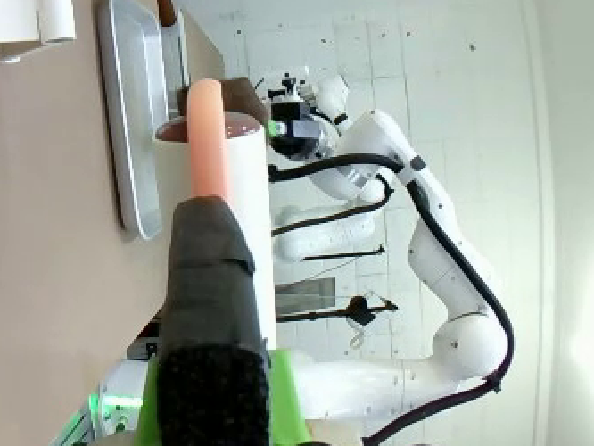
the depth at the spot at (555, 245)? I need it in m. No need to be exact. Depth: 3.81 m.
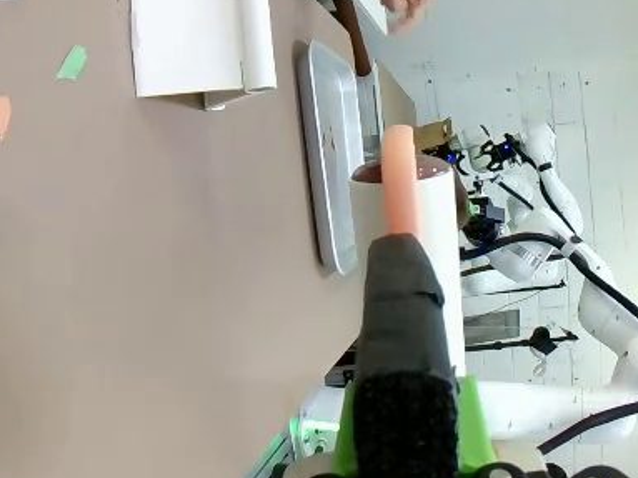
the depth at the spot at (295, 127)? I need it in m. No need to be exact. Depth: 0.83 m.
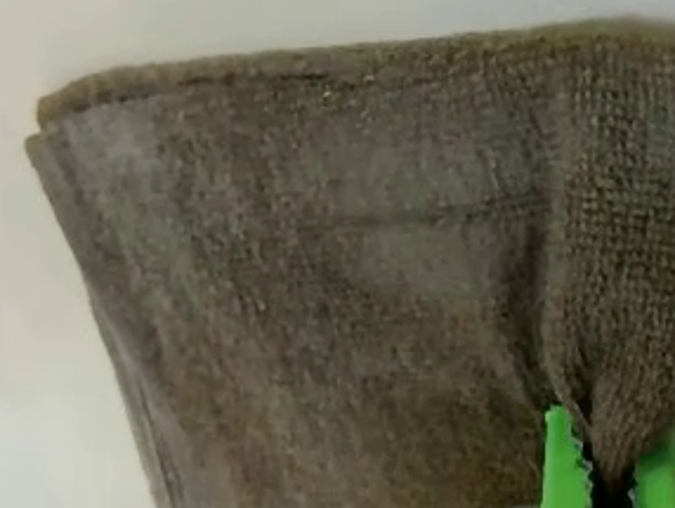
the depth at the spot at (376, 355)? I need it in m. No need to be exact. Depth: 0.16 m.
